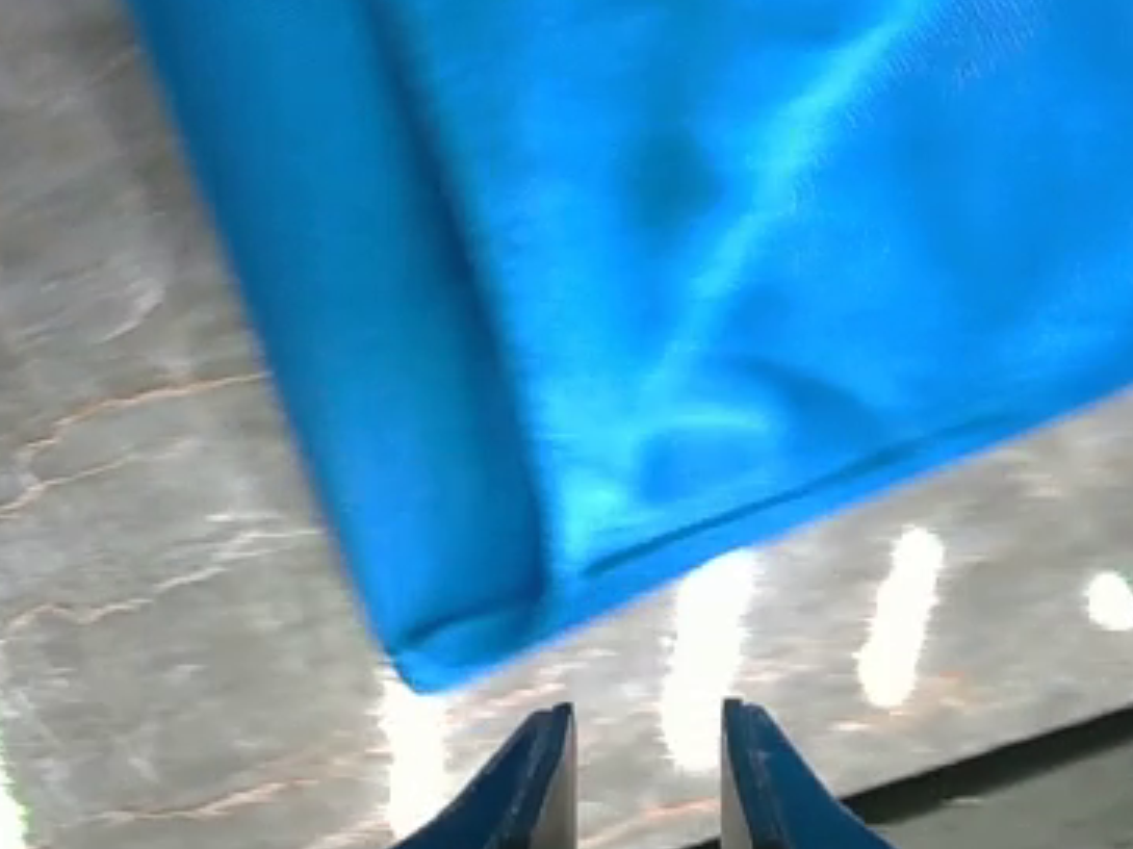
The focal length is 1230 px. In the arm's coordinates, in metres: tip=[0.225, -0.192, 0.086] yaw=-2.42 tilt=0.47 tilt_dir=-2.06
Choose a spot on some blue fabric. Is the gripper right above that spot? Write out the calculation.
Blue fabric: at (691, 185)
Going straight down, the gripper lands at: (469, 459)
Gap right in the image ≈ 0.042 m
Gap up in the image ≈ 0.035 m
Image right, in the arm's axes = (cos(yaw), sin(yaw)) = (cos(-2.42), sin(-2.42)) = (-0.751, -0.661)
Image up, in the arm's axes = (-sin(yaw), cos(yaw)) = (0.661, -0.751)
Move = gap right × image right + gap up × image up = 0.042 × (-0.751, -0.661) + 0.035 × (0.661, -0.751) = (-0.008, -0.054) m
Goal = tip + move = (0.225, -0.192) + (-0.008, -0.054) = (0.217, -0.246) m
Distance to move = √((-0.008)² + (-0.054)²) = 0.055 m
Lined up (within 0.02 m)? 0.055 ≥ 0.02, so no
